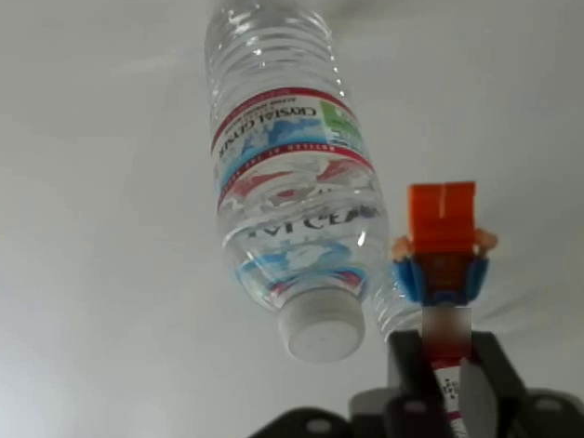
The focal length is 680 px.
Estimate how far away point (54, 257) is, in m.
0.444
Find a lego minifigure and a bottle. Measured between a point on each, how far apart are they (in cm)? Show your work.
Lego minifigure: at (442, 238), depth ≈ 16.3 cm
Bottle: at (298, 163), depth ≈ 24.0 cm
Gap across the image ≈ 5.0 cm
Depth gap = 24.0 - 16.3 = 7.7 cm
Total distance = √(gap across the image² + depth gap²) = √(5.0² + 7.7²) = 9.2 cm
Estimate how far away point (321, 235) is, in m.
0.228
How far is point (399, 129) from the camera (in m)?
0.405
